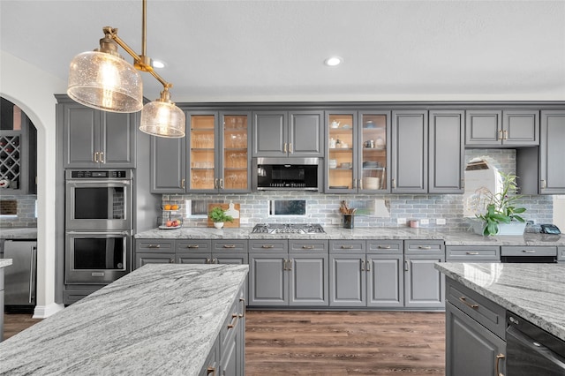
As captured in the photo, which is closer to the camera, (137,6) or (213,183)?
(137,6)

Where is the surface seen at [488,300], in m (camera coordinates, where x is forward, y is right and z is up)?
(1.28, 1.04, -0.57)

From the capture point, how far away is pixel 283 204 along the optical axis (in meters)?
3.54

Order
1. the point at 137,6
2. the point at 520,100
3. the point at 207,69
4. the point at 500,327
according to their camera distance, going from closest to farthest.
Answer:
the point at 500,327, the point at 137,6, the point at 207,69, the point at 520,100

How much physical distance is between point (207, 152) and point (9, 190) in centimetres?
243

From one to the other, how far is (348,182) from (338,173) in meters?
0.17

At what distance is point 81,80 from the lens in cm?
95

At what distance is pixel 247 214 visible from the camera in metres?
3.53

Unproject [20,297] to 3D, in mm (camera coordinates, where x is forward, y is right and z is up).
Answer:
(2883, -2976, -1250)

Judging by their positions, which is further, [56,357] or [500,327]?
[500,327]

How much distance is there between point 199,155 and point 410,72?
8.64ft

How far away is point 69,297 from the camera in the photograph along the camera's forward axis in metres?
2.88

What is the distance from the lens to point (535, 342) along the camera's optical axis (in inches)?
40.4

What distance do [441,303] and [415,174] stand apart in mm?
1515

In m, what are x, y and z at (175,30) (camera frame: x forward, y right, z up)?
(1.98, -0.84, 1.23)

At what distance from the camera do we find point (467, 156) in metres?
3.44

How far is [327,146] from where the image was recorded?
3209mm

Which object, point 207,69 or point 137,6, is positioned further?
point 207,69

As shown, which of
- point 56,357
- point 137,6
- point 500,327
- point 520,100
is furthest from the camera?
point 520,100

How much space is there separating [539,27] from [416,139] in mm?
1404

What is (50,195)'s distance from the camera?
9.21ft

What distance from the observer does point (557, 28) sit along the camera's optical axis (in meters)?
1.95

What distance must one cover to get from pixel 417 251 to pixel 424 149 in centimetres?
125
